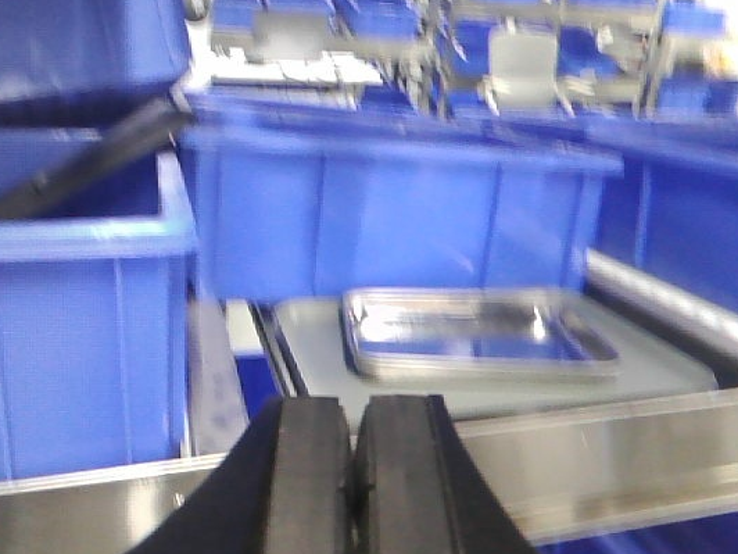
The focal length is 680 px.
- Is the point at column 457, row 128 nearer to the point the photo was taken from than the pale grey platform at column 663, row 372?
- no
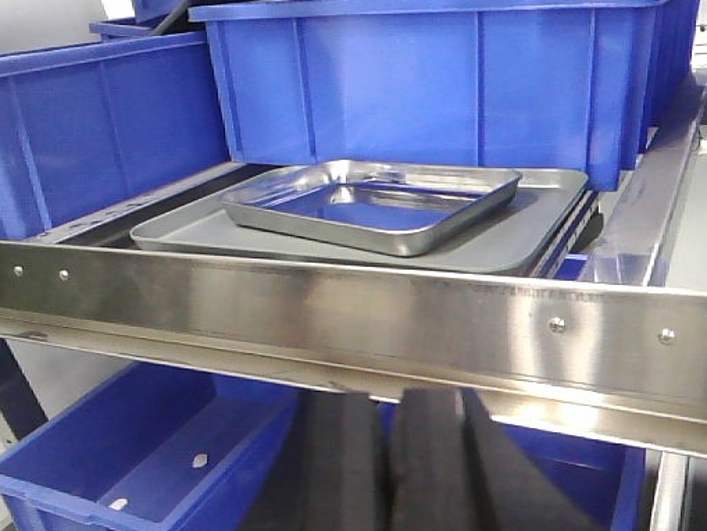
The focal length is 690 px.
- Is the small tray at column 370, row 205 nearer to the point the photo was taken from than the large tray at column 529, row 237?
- no
